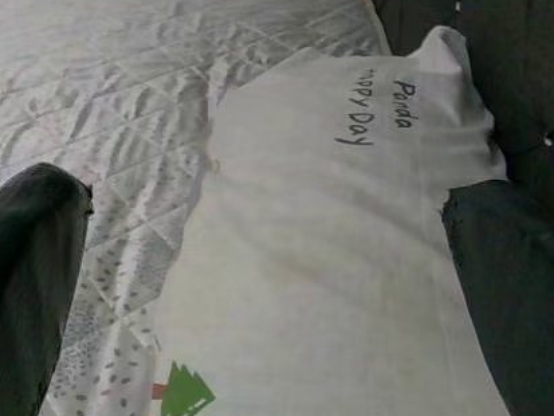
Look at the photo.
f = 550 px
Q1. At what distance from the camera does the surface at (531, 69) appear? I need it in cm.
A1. 53 centimeters.

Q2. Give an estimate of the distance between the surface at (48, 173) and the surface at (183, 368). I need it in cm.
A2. 33 centimeters.

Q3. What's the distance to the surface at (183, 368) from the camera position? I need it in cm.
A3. 39 centimeters.

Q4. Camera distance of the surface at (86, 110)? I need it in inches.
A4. 32 inches.

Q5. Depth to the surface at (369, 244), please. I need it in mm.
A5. 404 millimeters.

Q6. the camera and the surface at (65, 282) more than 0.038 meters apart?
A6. Yes.

